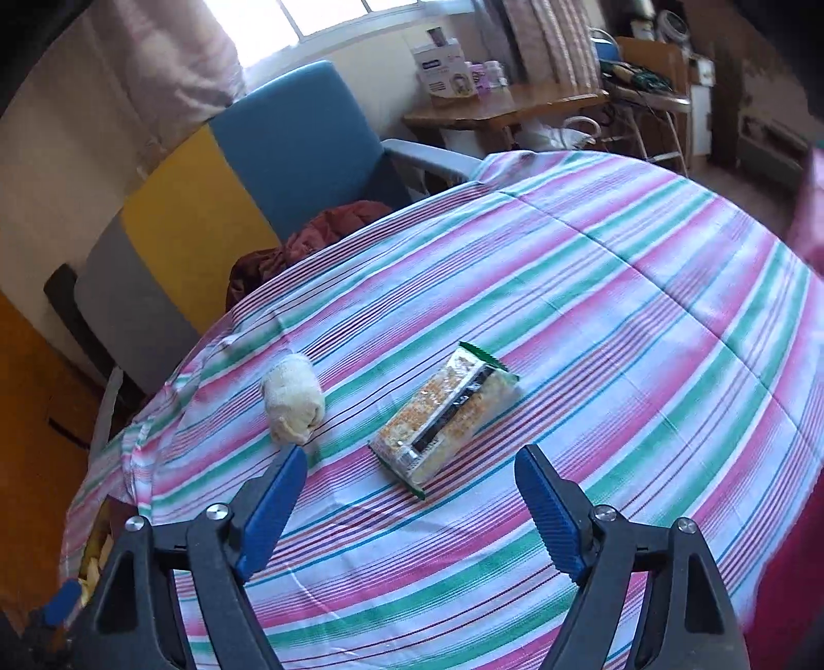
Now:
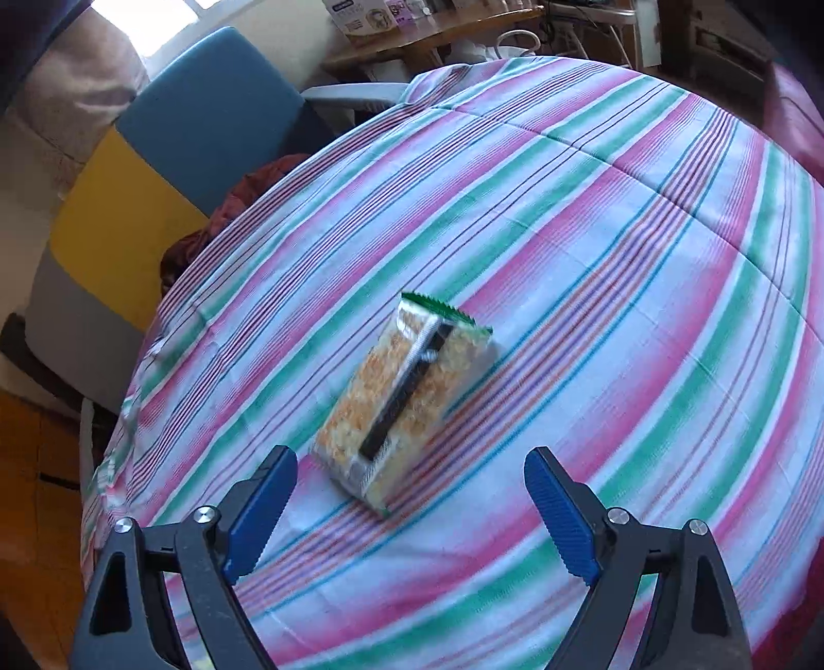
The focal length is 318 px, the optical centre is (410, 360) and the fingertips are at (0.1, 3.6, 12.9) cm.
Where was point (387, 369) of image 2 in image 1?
[442, 391]
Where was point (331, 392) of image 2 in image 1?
[392, 404]
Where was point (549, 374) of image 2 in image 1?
[553, 414]
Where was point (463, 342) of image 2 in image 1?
[498, 382]
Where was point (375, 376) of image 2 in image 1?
[433, 395]
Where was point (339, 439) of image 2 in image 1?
[396, 435]
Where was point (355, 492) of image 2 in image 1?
[402, 475]
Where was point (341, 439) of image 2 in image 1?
[398, 436]
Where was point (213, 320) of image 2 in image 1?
[289, 330]
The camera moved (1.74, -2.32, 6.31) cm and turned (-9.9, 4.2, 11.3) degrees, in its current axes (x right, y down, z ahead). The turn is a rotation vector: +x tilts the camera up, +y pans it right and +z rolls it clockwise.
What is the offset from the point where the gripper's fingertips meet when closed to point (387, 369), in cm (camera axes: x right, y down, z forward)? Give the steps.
Match in image 1: (442, 391)
Lens distortion: small
With the camera's turn undone = (442, 391) rotated by (9.9, -4.2, -11.3) degrees = (419, 332)
Shift in y = 332 - 369 = -37 px
Pixels from centre = 332 - 360 = -28 px
Depth = (focal length * move down - pixels from centre * move ahead) / shift = (318 * (-2.32) - (-28) * 6.31) / (-37) = (-737.76 - (-176.68)) / (-37) = -561.08 / (-37) = 15.2 cm
Right of the camera = (x - centre x) * depth / focal length = (387 - 410) * 15.2 / 318 = -1.1 cm
Down from the camera = (y - centre y) * depth / focal length = (369 - 360) * 15.2 / 318 = 0.4 cm
From the fingertips = (right, down, depth) - fingertips = (-1.1, 0.4, 15.2) - (0.1, 3.6, 12.9) = (-1.2, -3.2, 2.3) cm
Would closing now pinch that exact spot? no
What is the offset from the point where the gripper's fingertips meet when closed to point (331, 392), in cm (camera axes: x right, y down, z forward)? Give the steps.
Match in image 1: (392, 404)
Lens distortion: small
With the camera's turn undone = (392, 404) rotated by (9.9, -4.2, -11.3) degrees = (372, 354)
Shift in x = 372 - 331 = 41 px
Pixels from centre = 372 - 410 = -38 px
Depth = (focal length * move right - pixels from centre * move ahead) / shift = (318 * 1.74 - (-38) * 6.31) / 41 = (553.32 - (-239.78)) / 41 = 793.1 / 41 = 19.3 cm
Right of the camera = (x - centre x) * depth / focal length = (331 - 410) * 19.3 / 318 = -4.8 cm
Down from the camera = (y - centre y) * depth / focal length = (392 - 360) * 19.3 / 318 = 1.9 cm
From the fingertips = (right, down, depth) - fingertips = (-4.8, 1.9, 19.3) - (0.1, 3.6, 12.9) = (-4.9, -1.7, 6.4) cm
Would closing now pinch that exact spot? no
